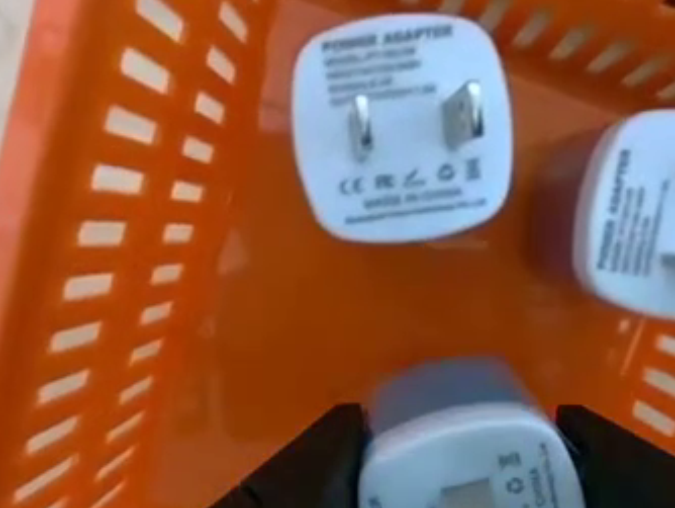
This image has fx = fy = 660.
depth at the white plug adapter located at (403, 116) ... 8.8 cm.
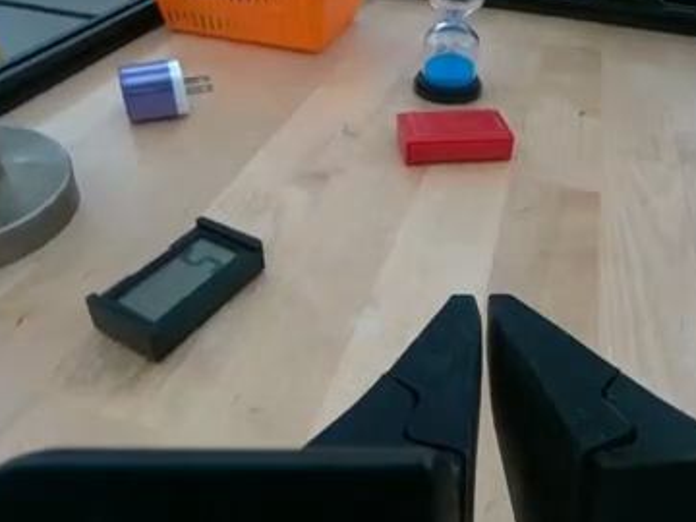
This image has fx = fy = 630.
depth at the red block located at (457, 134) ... 35.0 cm.
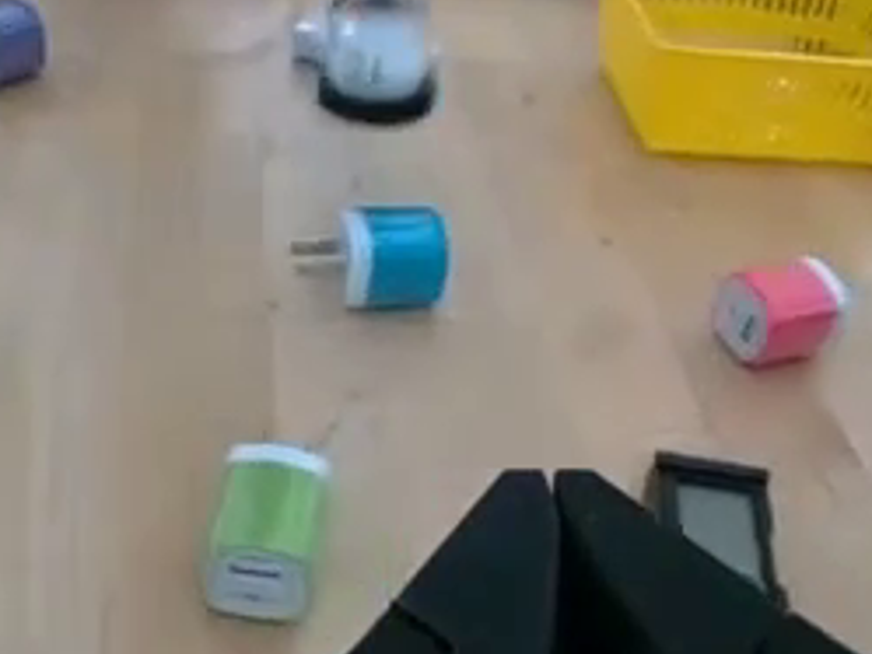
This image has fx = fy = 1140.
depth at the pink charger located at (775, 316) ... 38.2 cm.
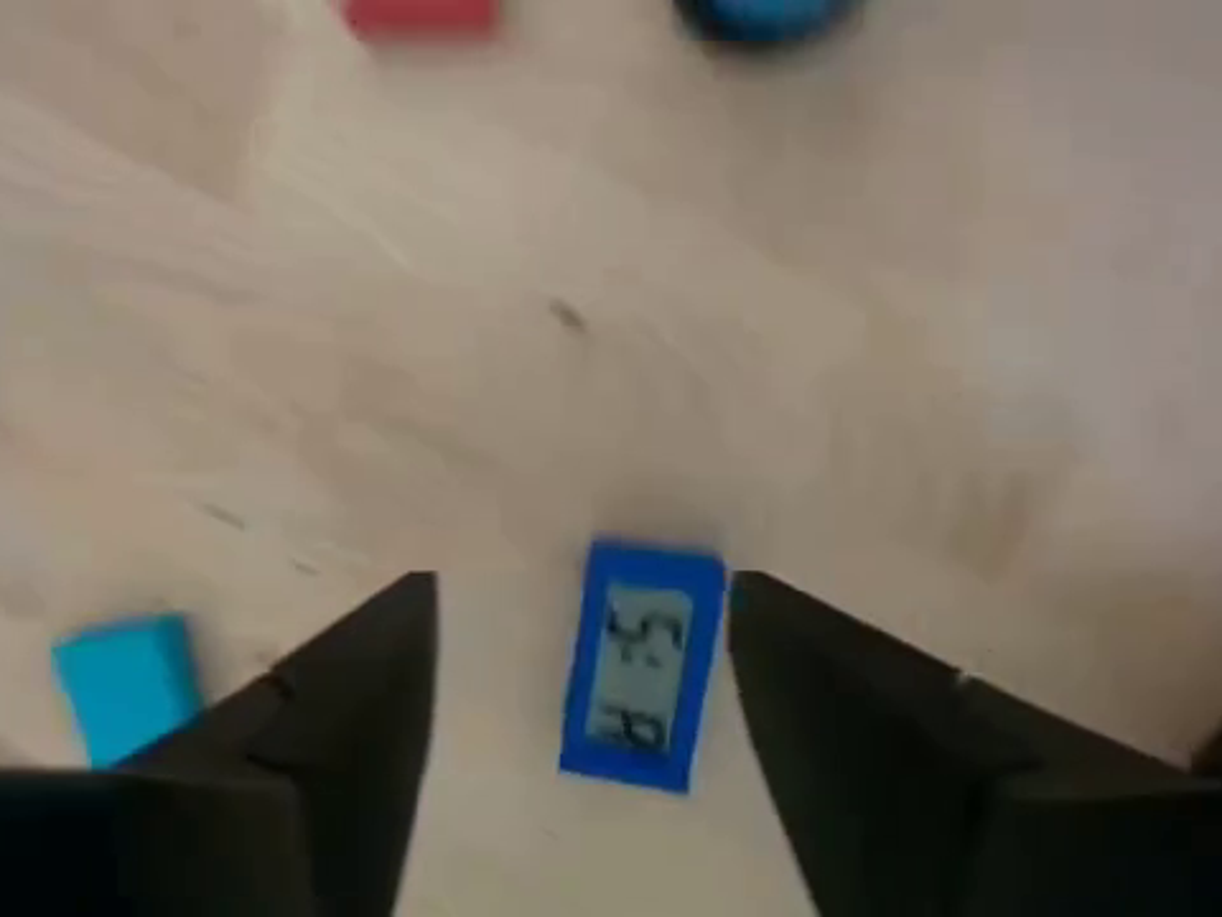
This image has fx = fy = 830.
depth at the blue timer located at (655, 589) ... 20.5 cm.
